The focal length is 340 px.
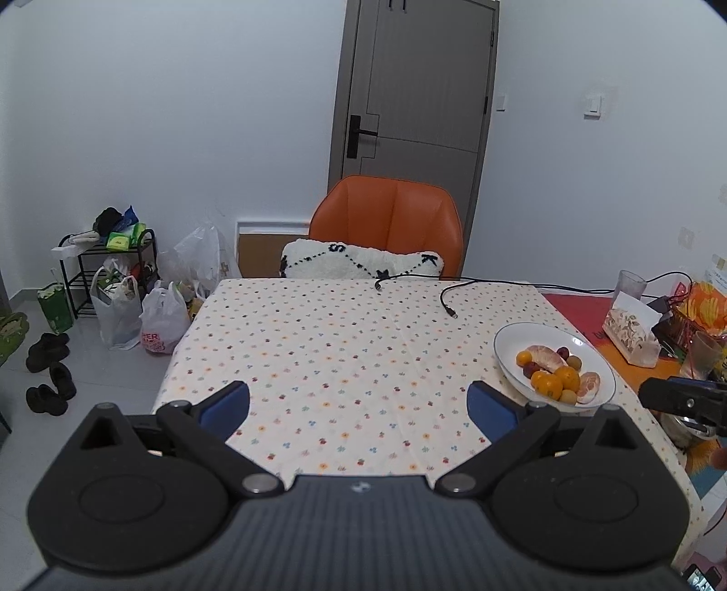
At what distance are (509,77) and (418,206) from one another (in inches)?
46.49

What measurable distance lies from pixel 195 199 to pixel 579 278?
1900 millimetres

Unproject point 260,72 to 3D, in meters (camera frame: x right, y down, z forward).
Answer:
(-0.517, -1.186, 1.390)

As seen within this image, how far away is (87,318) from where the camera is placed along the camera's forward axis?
1639mm

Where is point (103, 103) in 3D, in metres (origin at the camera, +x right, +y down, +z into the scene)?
(-1.450, -1.130, 1.232)

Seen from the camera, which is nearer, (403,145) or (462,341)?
(462,341)

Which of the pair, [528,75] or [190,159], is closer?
[528,75]

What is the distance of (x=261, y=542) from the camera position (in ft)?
0.140

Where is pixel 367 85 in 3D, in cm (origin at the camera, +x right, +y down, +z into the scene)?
(3.5, -114.1, 150.6)

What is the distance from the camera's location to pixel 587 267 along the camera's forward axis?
3.539 ft

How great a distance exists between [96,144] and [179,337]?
1.265 meters

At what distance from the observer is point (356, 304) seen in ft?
1.982

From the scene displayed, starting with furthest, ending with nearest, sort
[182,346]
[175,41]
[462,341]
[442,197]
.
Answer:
1. [175,41]
2. [442,197]
3. [462,341]
4. [182,346]

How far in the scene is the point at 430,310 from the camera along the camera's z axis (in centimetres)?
61.2

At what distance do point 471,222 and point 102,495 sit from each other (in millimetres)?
2129

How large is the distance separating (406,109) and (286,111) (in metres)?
0.637

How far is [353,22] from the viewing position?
51.62 inches

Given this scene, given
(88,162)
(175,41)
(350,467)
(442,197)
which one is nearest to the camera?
(350,467)

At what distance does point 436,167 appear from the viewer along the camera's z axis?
1.787 meters

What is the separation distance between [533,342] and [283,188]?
5.108 feet

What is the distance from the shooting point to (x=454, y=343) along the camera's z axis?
1.706ft

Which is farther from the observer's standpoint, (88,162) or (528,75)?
(88,162)

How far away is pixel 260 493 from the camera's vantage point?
0.057m
